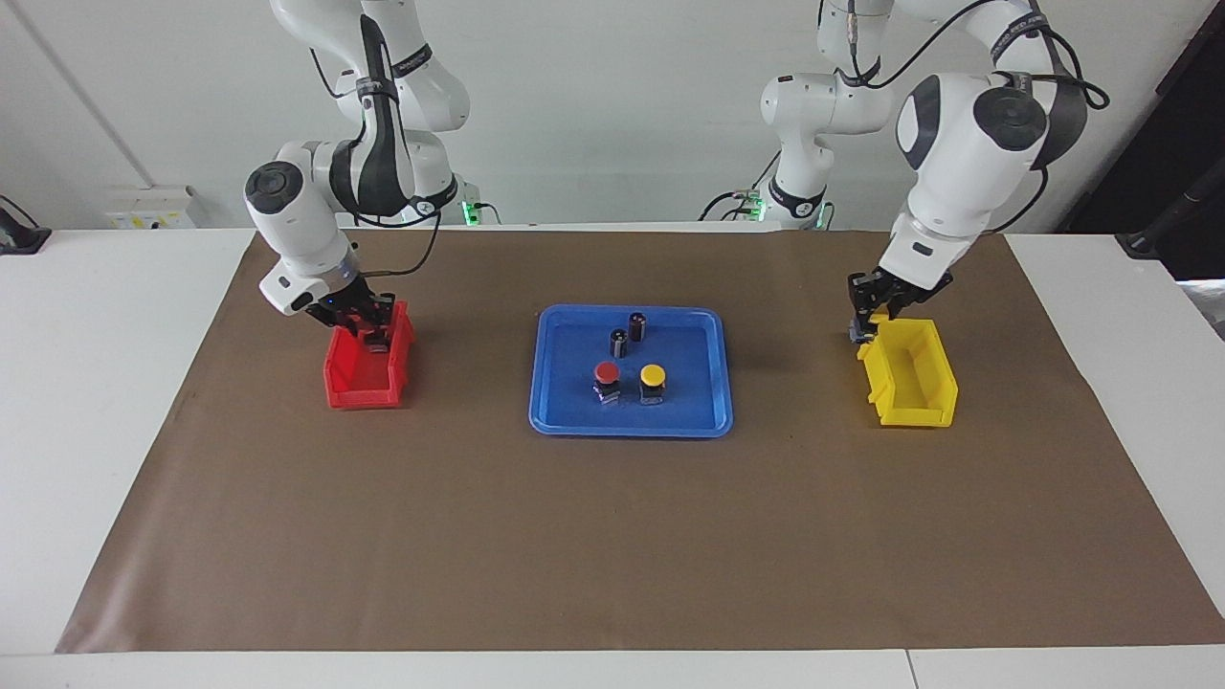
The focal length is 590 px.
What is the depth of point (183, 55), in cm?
154.0
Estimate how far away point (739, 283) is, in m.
1.17
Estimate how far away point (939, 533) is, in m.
0.88
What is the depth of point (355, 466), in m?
0.93
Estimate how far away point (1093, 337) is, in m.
1.11
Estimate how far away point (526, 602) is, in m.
0.81
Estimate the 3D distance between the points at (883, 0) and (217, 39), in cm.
156.3
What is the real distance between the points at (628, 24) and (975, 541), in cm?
138.1
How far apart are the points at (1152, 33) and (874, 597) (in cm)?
179.8
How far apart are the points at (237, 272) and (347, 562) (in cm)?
65.1
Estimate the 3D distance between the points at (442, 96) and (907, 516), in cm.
106.4
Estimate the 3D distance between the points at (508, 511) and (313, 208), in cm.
49.8
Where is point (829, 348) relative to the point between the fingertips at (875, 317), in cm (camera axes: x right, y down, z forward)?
1.1, 4.8, 21.1
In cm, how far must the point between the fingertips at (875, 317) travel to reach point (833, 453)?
23.7
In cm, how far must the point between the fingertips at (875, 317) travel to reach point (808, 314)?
25.6
